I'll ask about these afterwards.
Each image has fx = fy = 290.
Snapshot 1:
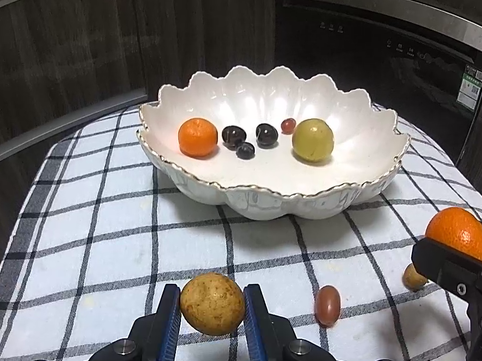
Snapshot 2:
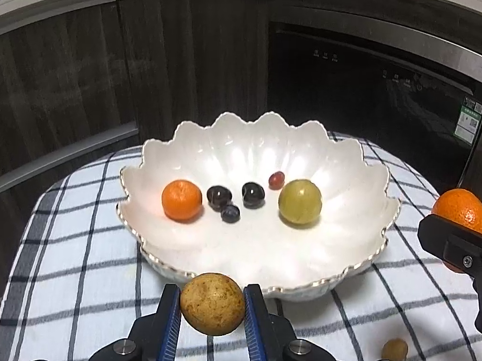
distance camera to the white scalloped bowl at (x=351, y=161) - 0.32 m
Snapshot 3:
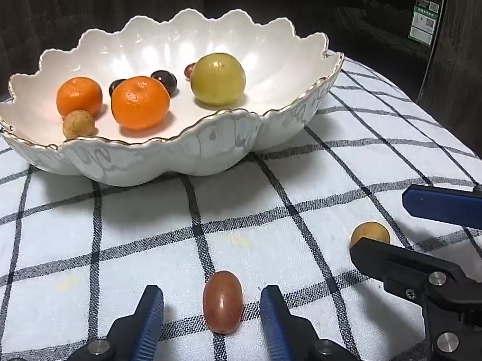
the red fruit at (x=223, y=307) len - 0.03 m
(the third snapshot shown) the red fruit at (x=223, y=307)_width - 0.02 m
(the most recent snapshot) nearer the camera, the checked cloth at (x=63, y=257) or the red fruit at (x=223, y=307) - the red fruit
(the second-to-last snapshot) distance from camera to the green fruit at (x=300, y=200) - 0.29 m
